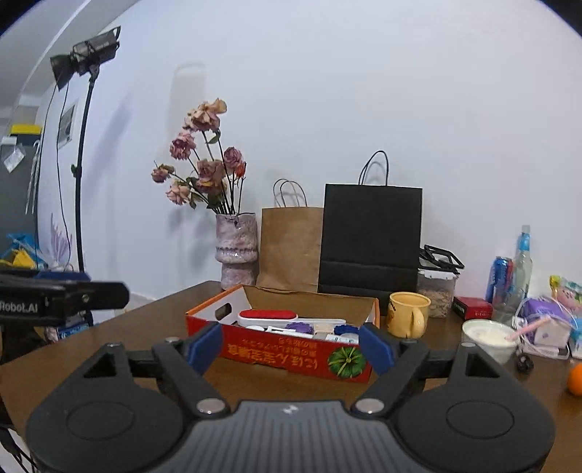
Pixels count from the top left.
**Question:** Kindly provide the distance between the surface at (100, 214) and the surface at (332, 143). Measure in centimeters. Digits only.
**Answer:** 129.5

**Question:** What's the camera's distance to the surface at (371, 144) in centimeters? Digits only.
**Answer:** 70.4

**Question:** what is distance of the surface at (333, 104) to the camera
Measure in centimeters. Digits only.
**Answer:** 72.0

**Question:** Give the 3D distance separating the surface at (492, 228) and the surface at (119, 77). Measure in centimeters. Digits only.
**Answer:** 192.0

